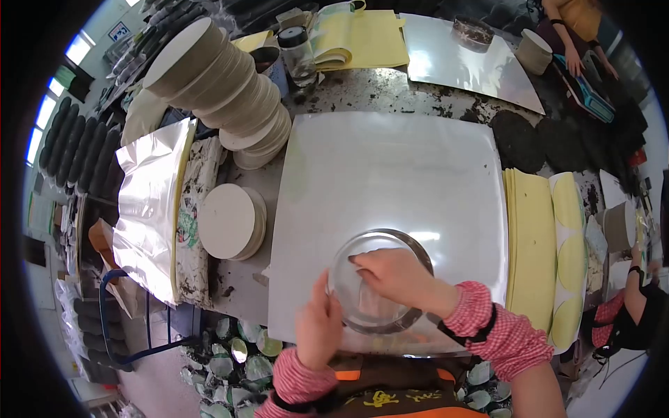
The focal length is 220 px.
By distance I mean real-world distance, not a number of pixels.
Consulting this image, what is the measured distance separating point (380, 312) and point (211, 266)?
42.8 centimetres

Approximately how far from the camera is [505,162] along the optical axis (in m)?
0.423

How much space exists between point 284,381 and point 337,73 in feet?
2.401

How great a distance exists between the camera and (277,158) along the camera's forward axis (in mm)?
488

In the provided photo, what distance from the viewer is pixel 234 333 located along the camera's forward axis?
39.57 inches

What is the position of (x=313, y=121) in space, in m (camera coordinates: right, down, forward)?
(-0.097, -0.255, 0.521)

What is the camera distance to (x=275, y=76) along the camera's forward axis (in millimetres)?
437

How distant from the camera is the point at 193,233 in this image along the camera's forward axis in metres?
0.412

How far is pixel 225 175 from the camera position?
500 millimetres

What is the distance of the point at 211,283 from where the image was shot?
44.5 centimetres

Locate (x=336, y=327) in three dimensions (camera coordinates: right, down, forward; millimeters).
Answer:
(-19, 155, 276)

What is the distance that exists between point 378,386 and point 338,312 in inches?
7.77

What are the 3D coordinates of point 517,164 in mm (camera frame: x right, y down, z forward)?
(434, -139, 421)

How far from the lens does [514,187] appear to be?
15.59 inches

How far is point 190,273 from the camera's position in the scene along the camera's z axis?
39.8 centimetres

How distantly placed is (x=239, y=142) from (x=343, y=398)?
0.548m
